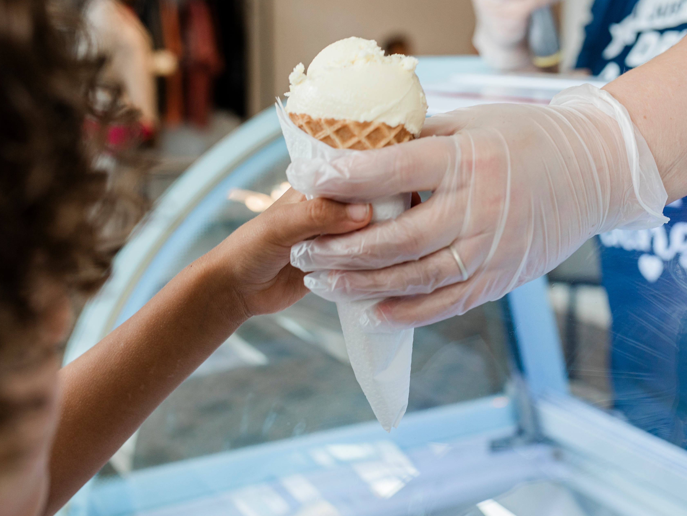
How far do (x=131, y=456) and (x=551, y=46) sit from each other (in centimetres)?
107

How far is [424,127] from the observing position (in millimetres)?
739

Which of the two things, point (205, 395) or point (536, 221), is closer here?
point (536, 221)

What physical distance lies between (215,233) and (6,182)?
932 mm

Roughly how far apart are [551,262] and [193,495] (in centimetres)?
71

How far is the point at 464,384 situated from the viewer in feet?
4.09

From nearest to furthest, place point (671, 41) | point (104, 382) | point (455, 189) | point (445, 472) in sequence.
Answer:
1. point (455, 189)
2. point (104, 382)
3. point (445, 472)
4. point (671, 41)

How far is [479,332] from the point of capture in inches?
48.0

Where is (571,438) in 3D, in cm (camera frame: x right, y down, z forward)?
(34, 27, 105)

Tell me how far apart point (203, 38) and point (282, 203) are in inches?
184

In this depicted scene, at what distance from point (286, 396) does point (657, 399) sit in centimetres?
61

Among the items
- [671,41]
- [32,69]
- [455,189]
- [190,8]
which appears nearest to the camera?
[32,69]

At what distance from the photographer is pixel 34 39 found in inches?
18.3

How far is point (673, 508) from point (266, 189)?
2.83ft

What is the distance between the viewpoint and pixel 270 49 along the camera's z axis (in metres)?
5.70

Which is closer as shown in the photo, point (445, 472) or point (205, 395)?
point (445, 472)

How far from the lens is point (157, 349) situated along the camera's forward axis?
861mm

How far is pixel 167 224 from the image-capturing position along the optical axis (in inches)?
54.4

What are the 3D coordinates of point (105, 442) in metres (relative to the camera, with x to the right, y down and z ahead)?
(-0.29, 0.22, 0.85)

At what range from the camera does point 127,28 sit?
14.6 feet

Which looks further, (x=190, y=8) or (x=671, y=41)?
(x=190, y=8)

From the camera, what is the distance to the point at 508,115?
0.70m

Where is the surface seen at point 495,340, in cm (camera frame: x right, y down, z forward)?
(27, 14, 124)
